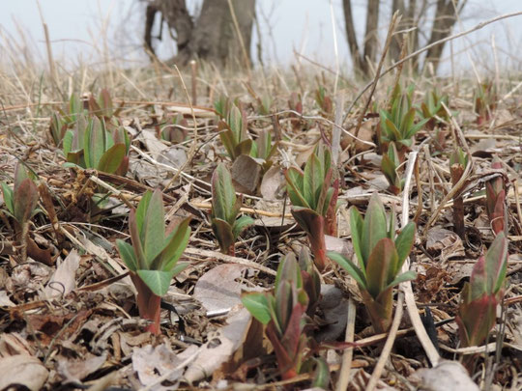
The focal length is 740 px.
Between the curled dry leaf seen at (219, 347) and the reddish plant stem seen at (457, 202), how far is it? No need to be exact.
It comes to 0.27 meters.
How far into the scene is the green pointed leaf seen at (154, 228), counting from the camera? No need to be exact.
Its depth is about 0.50 meters.
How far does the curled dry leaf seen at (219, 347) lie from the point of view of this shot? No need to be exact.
That's 0.49 meters.
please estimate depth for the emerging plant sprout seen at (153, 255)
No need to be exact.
About 0.50 meters.
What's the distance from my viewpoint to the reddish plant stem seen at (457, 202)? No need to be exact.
Around 0.65 meters.
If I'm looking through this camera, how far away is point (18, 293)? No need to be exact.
That's 0.54 meters.
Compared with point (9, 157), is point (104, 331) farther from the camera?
Nope
